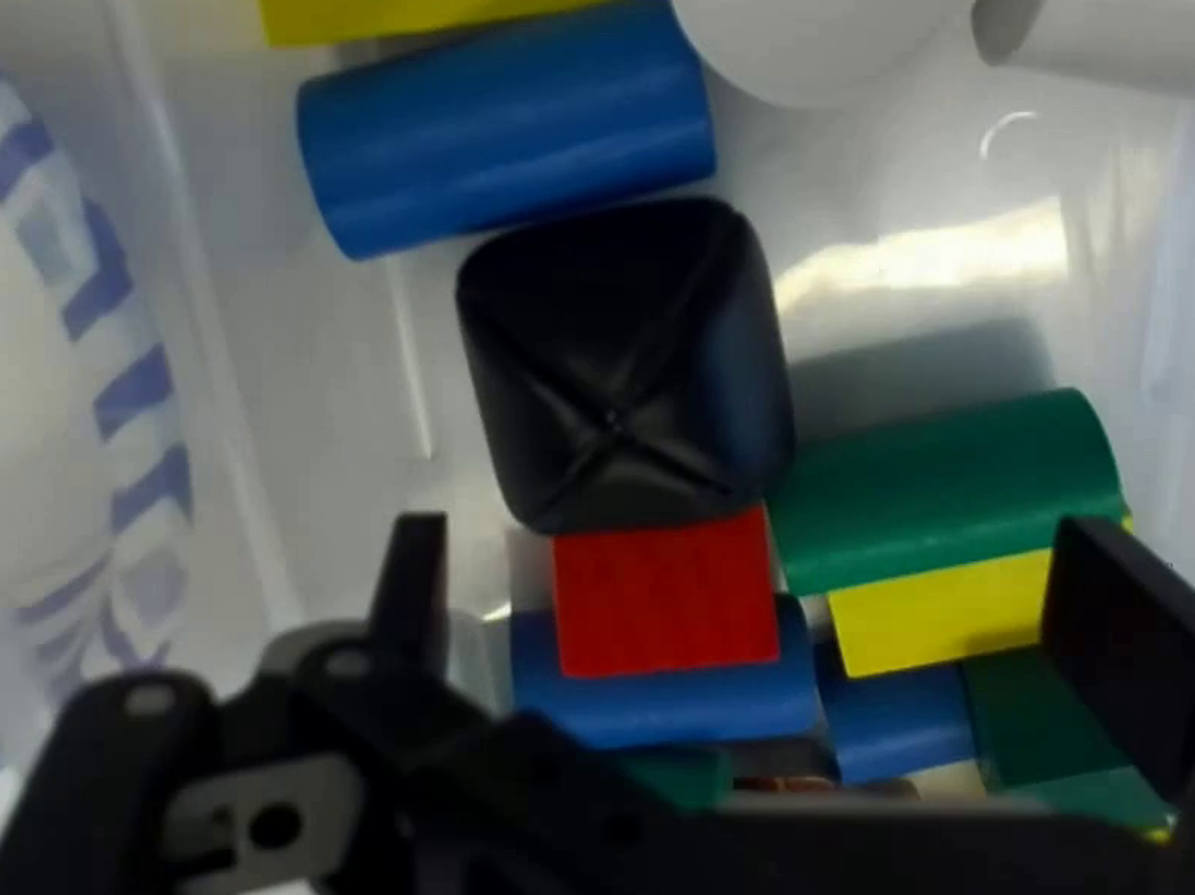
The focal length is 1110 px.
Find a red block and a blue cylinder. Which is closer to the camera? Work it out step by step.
Red block: pixel (663, 593), depth ≈ 20.7 cm
Blue cylinder: pixel (509, 124), depth ≈ 16.3 cm
Comparison: 16.3 < 20.7
Answer: blue cylinder
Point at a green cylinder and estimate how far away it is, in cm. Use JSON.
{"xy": [952, 486], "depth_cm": 20.4}
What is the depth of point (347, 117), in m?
0.16
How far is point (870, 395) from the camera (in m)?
0.22
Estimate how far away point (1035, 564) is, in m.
0.22
